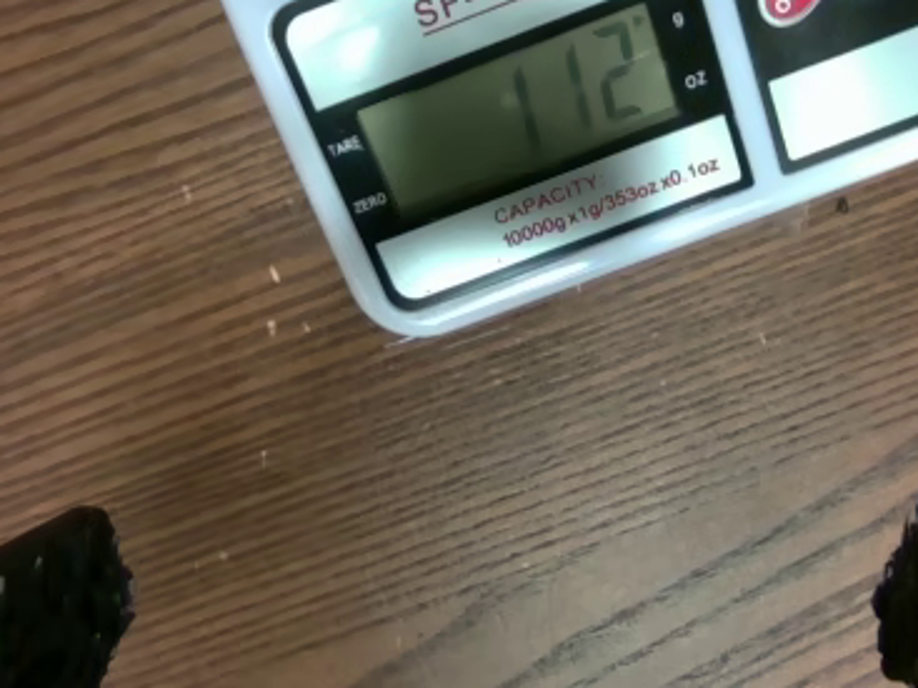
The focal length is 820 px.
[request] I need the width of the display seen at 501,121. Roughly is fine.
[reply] about 20 millimetres
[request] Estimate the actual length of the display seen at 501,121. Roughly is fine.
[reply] about 51 millimetres
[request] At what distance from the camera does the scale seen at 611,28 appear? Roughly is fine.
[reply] about 135 millimetres
